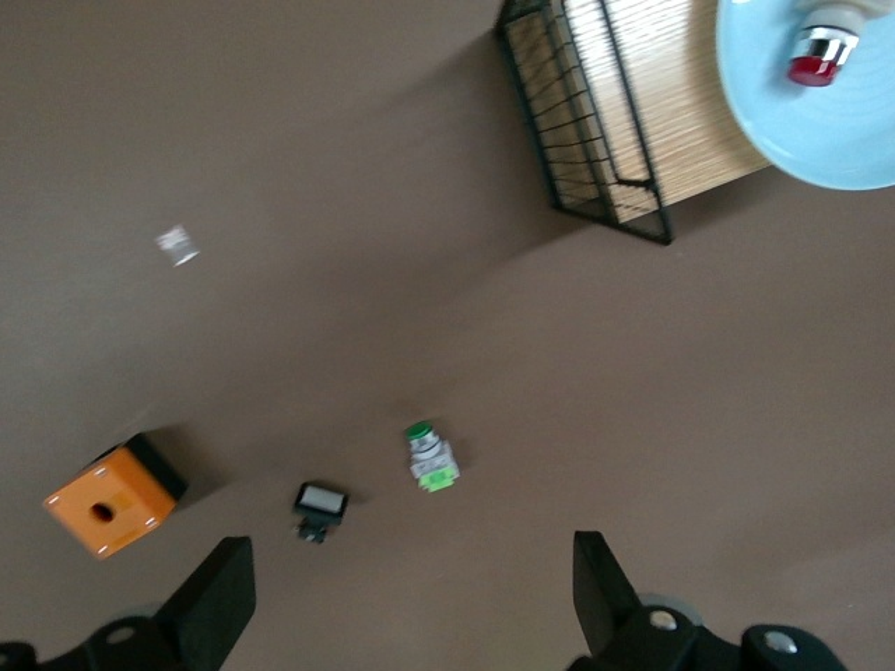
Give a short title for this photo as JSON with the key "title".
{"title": "Small parts scattered on a brown surface"}

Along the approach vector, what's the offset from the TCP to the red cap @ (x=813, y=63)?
around 5.6 inches

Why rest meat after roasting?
Resting lets the juices settle, so less is lost when the meat is carved.

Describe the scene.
Several small objects, including an orange and black box with a hole, lie scattered on a plain brown surface. At the top right are a black wire rack with a wood-look base and a light blue plate holding a red-tipped part. Black gripper fingers reach in from the bottom edge.

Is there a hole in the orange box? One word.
Yes

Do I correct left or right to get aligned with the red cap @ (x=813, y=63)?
right

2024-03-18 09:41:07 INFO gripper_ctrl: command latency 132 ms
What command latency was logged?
The logged command latency was 132 ms.

